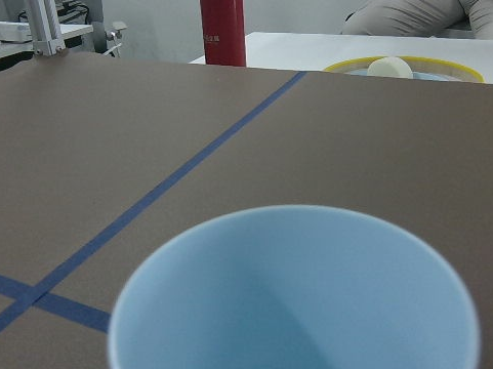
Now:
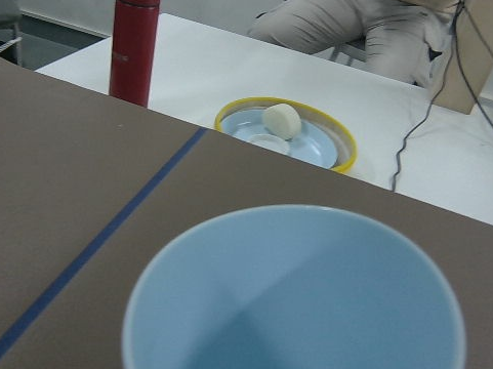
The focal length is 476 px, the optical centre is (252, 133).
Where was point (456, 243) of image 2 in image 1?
out of view
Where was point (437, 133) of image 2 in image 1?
out of view
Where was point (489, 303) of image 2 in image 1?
out of view
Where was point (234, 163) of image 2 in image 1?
[342, 88]
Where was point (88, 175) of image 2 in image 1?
[191, 114]
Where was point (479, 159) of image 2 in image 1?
out of view
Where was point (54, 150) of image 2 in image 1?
[157, 103]
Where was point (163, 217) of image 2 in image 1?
[272, 131]
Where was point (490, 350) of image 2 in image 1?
out of view
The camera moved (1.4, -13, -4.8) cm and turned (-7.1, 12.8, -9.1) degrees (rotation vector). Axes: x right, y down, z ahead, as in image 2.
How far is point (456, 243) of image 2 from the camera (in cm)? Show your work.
Same point in image 1: out of view, so can't triangulate
Estimated depth ≈ 45.2 cm
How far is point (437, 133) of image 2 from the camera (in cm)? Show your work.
Same point in image 1: out of view, so can't triangulate
Estimated depth ≈ 90.3 cm
